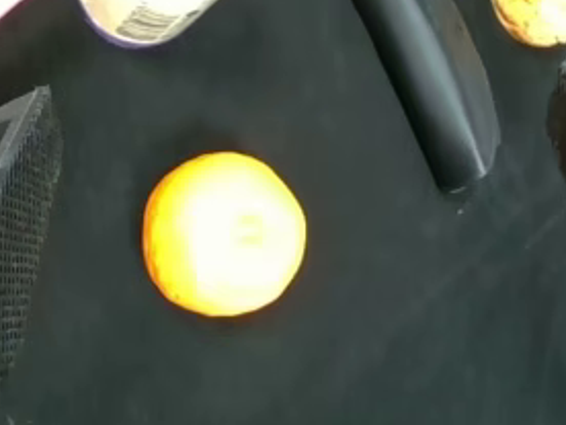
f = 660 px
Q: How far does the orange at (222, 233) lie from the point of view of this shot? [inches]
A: 11.2 in.
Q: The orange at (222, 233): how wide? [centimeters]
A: 7.4 cm.
